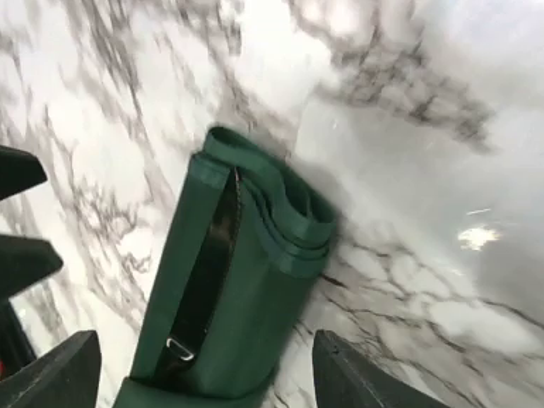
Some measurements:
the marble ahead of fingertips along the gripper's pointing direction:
71 millimeters
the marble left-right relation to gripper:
right
